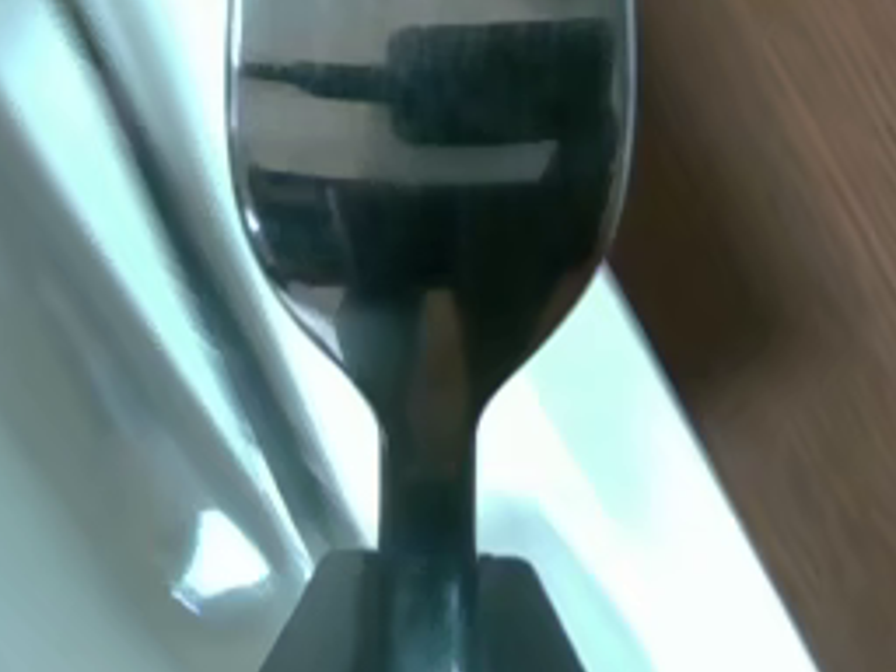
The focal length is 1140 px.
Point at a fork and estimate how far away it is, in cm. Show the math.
Location: (432, 75)
Endpoints: (236, 194), (617, 194)
Apparent span = 617 - 236 = 381 px
True span ≈ 2.6 cm
Depth = focal length × true span / apparent span = 1140 × 2.6 / 381 = 7.8 cm
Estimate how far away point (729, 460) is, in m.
0.230
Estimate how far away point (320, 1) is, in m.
0.074
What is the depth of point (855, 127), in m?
0.222
